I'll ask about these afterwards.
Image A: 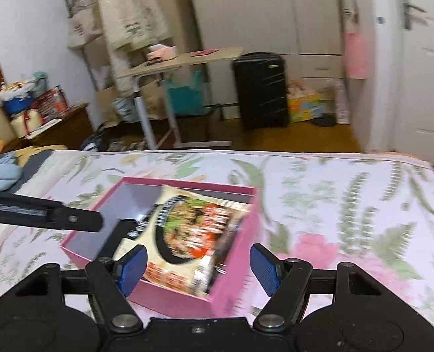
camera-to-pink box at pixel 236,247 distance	303 mm.
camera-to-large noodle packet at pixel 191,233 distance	323 mm.
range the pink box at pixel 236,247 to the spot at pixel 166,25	1808 mm.
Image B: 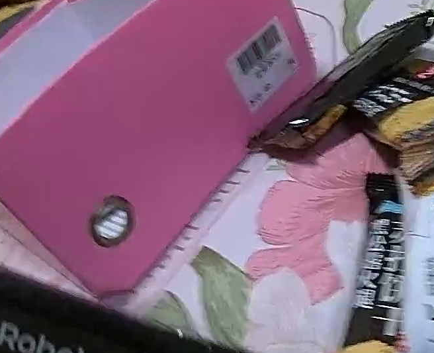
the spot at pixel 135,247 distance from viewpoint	250 mm.
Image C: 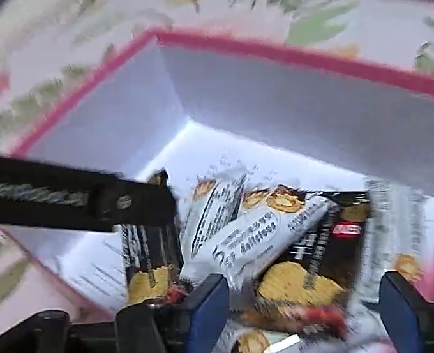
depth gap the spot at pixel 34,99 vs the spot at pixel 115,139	192 mm.
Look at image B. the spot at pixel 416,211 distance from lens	168 mm.
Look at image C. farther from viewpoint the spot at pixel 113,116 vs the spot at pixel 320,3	The spot at pixel 320,3.
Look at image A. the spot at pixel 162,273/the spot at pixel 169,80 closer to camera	The spot at pixel 162,273.
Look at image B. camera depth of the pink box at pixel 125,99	232 mm.
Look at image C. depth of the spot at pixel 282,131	380 mm.
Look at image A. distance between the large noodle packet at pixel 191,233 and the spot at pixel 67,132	1250 mm.
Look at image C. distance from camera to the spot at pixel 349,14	526 mm.
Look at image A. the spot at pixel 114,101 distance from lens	1737 mm.
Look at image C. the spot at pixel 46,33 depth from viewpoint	728 mm.
